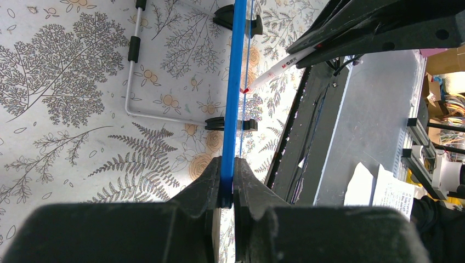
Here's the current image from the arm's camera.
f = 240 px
> I'm aiming for the marker located at [294, 57]: left or right from here?
right
> With 21 cm more along my pointing direction, would I still be short of the marker located at [294, 57]?
no
